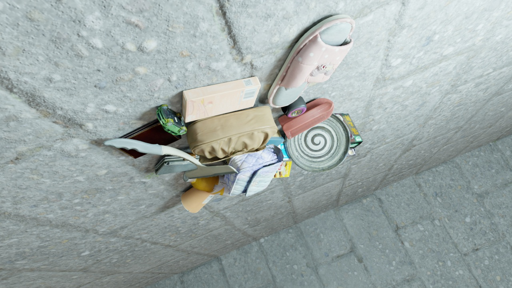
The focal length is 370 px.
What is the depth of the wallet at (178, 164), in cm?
95.3
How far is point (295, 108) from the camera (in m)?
0.879
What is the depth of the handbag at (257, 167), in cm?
99.6
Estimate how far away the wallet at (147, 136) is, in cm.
80.1
